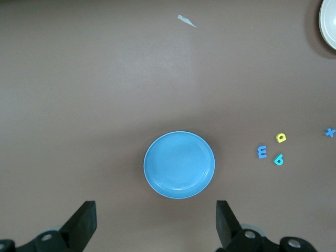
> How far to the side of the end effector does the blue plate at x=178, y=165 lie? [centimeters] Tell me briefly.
Maybe 3.6 cm to the right.
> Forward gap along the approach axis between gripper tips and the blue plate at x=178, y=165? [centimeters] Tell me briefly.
Looks like 41.1 cm.
